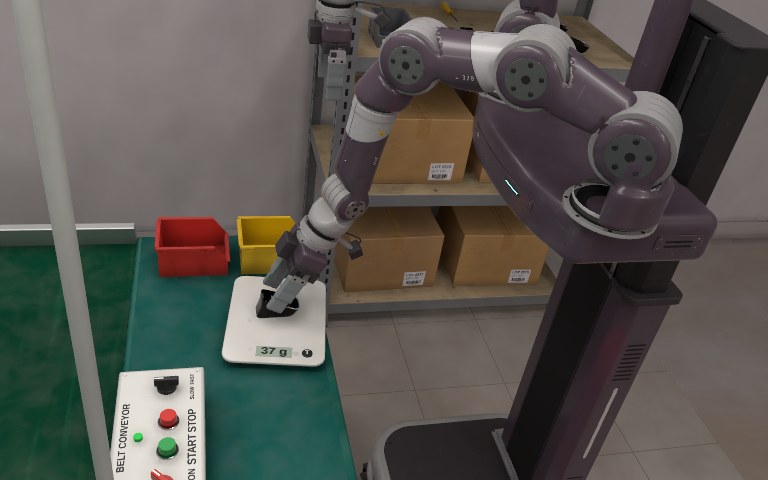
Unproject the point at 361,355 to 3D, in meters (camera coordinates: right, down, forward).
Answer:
(-0.073, 0.373, 2.256)

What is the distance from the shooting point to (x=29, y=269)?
1277mm

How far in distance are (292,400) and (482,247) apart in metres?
1.365

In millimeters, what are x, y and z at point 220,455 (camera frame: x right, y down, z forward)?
(-236, 311, 1008)

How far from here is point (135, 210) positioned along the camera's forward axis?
2.440m

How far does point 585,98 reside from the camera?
85.6 cm

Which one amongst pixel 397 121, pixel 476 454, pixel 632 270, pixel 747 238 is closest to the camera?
pixel 632 270

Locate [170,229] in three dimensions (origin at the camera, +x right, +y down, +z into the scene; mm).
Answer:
(-414, -20, 1354)

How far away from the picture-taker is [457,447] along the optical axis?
67.04 inches

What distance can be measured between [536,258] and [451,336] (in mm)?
405

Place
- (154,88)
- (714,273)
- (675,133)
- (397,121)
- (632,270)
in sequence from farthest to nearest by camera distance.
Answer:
(714,273) > (154,88) > (397,121) > (632,270) > (675,133)

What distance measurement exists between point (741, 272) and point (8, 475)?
284.3 cm

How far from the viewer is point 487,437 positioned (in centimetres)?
174.0

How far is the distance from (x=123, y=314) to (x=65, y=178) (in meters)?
0.731

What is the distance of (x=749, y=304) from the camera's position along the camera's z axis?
9.070 feet

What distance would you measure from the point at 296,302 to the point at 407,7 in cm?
127.4

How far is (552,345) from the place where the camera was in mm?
1453

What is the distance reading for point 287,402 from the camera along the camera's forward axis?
43.44 inches

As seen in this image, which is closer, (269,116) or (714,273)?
(269,116)

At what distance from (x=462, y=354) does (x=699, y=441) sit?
2.520 feet

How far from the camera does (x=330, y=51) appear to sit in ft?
4.052

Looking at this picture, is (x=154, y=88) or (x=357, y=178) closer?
(x=357, y=178)

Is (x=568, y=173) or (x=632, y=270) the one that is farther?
(x=632, y=270)
